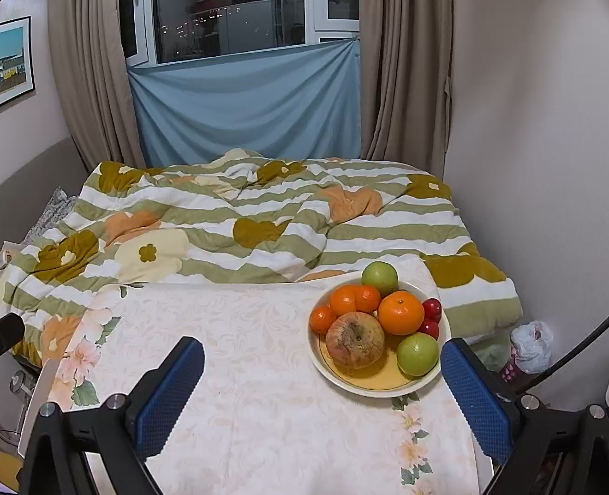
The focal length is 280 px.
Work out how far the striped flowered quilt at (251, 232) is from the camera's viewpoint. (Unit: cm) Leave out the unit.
85.3
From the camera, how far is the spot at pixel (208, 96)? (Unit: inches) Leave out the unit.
53.7
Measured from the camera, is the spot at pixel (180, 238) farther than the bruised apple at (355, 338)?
Yes
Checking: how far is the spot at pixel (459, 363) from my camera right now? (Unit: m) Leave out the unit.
0.086
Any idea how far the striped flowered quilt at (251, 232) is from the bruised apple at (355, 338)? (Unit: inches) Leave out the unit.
23.7
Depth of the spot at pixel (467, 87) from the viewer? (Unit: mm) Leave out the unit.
943
